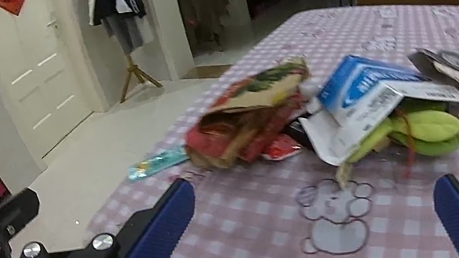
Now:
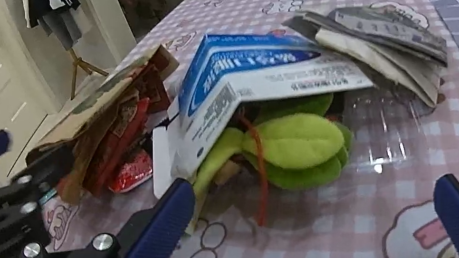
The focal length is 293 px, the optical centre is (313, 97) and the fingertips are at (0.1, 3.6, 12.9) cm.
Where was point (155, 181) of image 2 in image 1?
[319, 151]
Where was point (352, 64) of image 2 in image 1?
[454, 87]
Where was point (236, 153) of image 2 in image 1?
[390, 132]
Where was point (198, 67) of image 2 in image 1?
[345, 76]
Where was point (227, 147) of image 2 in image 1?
[386, 126]
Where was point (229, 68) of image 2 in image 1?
[381, 77]
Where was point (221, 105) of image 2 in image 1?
[384, 97]
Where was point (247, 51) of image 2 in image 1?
[386, 70]
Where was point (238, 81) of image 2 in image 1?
[394, 85]
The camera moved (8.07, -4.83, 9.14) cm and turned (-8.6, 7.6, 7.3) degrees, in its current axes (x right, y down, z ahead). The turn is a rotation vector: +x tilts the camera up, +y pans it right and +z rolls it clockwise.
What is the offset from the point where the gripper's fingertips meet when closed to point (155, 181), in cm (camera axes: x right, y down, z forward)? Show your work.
Same point in image 1: (319, 151)
Lens distortion: too large to triangulate
Depth by eye: about 17.5 cm
Right of the camera: about -10.9 cm
Down from the camera: about 5.8 cm
From the fingertips = (right, down, depth) - fingertips = (-10.9, 5.8, 17.5) - (0.1, 3.6, 12.9) = (-11.0, 2.2, 4.6) cm
If I closed now, would that point be between the fingertips? no
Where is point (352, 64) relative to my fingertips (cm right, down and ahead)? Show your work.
Same point in image 1: (454, 87)
Lens distortion: too large to triangulate
Depth by eye: about 21.7 cm
Right of the camera = (x - centre x) * depth / focal length = (352 - 313) * 21.7 / 293 = 2.9 cm
Down from the camera = (y - centre y) * depth / focal length = (64 - 97) * 21.7 / 293 = -2.4 cm
From the fingertips = (right, down, depth) - fingertips = (2.9, -2.4, 21.7) - (0.1, 3.6, 12.9) = (2.8, -6.0, 8.8) cm
If I closed now, would that point be between the fingertips? no
